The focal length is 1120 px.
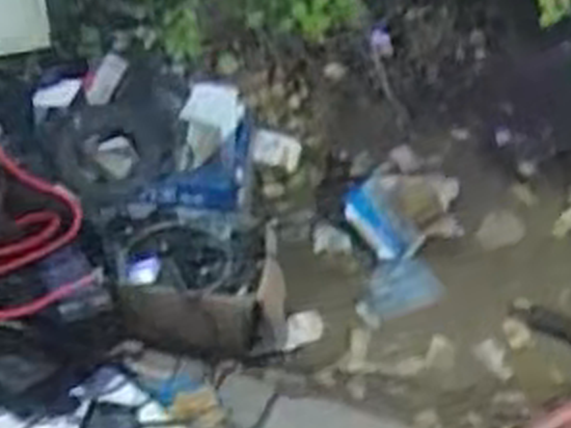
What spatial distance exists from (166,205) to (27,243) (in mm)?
249

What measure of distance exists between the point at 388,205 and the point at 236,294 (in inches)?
15.88

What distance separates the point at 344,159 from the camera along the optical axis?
207.6 centimetres

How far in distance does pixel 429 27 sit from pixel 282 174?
1.656 ft

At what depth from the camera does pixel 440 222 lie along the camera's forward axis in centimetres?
194.1

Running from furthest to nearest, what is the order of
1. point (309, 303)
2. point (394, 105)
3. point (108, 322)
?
point (394, 105)
point (309, 303)
point (108, 322)

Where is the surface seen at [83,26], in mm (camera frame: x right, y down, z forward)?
(-333, -311, 1888)

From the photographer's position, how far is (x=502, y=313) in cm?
180.5

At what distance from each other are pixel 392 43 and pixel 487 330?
757mm

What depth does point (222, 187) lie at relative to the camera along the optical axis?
1853mm

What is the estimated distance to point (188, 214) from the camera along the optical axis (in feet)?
5.961

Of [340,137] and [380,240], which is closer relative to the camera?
[380,240]

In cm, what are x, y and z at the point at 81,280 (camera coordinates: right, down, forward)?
(-29.9, 9.8, 166.0)

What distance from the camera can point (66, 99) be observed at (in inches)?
74.79

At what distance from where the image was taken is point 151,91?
1837mm

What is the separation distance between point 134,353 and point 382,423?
38.5 centimetres

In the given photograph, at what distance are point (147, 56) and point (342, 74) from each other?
527 mm

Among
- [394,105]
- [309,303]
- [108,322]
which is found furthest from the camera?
[394,105]

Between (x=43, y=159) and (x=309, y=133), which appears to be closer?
(x=43, y=159)

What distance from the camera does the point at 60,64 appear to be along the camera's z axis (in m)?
1.879

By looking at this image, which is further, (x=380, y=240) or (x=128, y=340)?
(x=380, y=240)

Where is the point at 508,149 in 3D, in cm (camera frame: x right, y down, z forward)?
(43.4, -12.6, 217.9)

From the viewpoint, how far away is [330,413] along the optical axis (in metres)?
1.666
